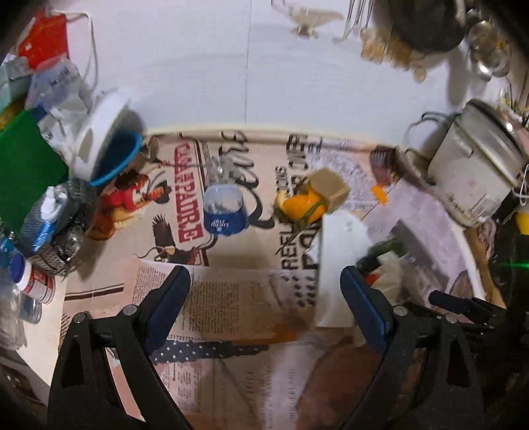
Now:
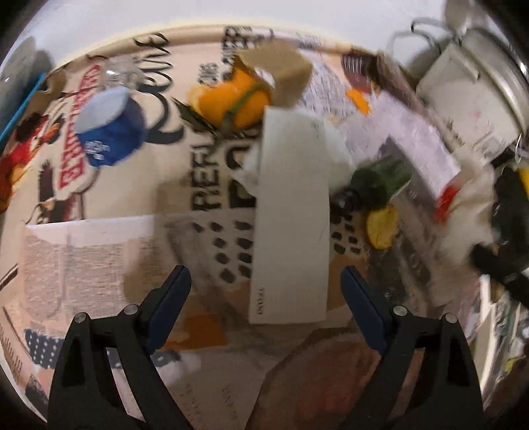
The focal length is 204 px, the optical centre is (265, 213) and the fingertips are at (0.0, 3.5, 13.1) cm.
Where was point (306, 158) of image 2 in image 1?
[345, 244]
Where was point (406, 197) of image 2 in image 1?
[407, 261]
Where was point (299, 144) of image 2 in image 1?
[341, 236]
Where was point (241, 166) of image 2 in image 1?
[309, 246]
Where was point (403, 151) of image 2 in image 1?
[409, 228]
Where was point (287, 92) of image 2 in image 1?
[335, 205]
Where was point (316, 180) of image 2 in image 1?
[350, 255]
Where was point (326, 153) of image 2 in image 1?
[355, 239]
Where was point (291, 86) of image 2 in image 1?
[338, 202]
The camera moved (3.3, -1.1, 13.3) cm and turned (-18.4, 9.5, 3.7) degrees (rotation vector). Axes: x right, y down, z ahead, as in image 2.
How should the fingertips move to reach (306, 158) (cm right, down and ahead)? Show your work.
In image 1: (345, 244)
Lens distortion: too large to triangulate
Depth by eye ~ 14.2 cm
Right of the camera ~ 3.0 cm
Down from the camera ~ -4.0 cm
From the fingertips = (right, down, depth) - fingertips = (3.0, -4.0, 14.2) - (0.0, 3.5, 13.1) = (3.0, -7.5, 1.1) cm
Would closing now pinch that exact spot? no
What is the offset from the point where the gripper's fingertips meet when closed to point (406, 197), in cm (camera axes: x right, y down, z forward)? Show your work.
In image 1: (407, 261)
Lens distortion: too large to triangulate
Depth by eye ~ 19.2 cm
Right of the camera ~ 16.2 cm
Down from the camera ~ -1.8 cm
From the fingertips = (right, down, depth) - fingertips = (16.2, -1.8, 19.2) - (0.0, 3.5, 13.1) = (16.2, -5.3, 6.1) cm
Would closing now pinch that exact spot? no
